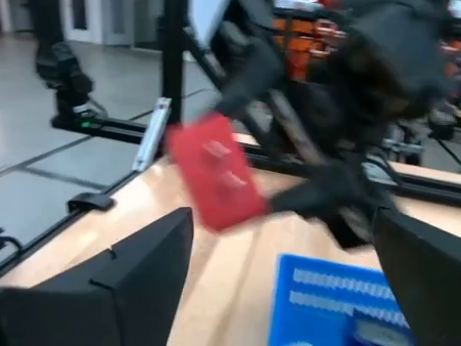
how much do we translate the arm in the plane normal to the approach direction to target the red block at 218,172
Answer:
1.0 inches to the left, 0.1 inches up
